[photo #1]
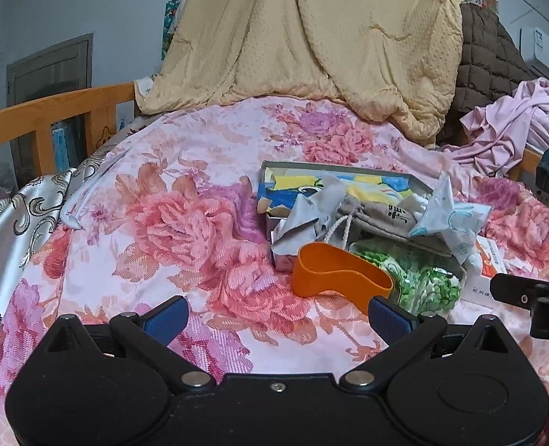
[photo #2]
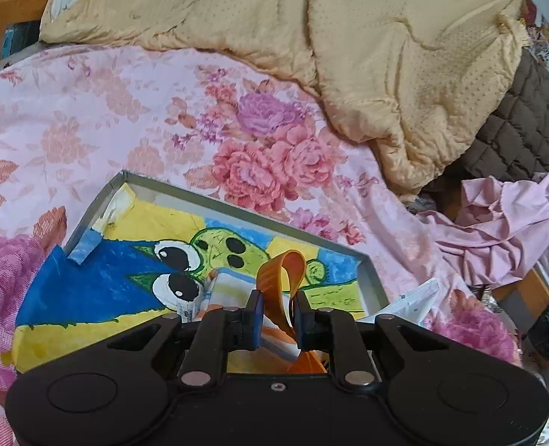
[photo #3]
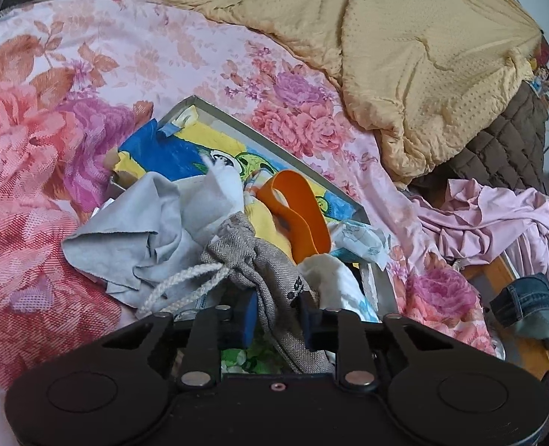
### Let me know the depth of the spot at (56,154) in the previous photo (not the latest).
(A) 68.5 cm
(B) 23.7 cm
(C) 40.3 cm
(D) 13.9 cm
(B)

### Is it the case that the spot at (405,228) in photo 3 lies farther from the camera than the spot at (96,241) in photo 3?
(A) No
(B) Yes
(B)

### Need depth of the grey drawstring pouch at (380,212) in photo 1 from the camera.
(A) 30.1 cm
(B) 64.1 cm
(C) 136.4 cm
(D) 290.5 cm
(A)

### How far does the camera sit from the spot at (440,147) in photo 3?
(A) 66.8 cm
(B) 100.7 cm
(A)

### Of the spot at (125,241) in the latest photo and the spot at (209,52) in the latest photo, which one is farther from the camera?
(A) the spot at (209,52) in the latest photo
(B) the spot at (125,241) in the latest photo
(A)

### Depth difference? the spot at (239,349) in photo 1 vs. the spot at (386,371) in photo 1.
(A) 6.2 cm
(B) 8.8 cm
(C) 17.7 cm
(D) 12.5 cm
(D)

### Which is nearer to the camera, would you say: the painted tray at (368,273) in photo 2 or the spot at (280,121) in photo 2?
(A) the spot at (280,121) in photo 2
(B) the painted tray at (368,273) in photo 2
(B)

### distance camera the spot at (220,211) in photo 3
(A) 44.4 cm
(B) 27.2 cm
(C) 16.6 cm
(C)

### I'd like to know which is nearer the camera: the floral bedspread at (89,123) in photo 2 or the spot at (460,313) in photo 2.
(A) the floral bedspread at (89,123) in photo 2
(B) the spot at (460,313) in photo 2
(A)

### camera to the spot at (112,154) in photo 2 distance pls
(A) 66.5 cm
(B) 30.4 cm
(B)

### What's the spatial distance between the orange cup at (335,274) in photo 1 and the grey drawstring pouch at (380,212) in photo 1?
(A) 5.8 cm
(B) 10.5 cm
(B)

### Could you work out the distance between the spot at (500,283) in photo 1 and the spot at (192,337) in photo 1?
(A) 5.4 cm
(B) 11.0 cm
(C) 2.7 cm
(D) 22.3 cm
(D)

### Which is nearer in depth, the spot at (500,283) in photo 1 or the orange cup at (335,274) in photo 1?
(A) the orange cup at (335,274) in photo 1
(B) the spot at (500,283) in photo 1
(B)

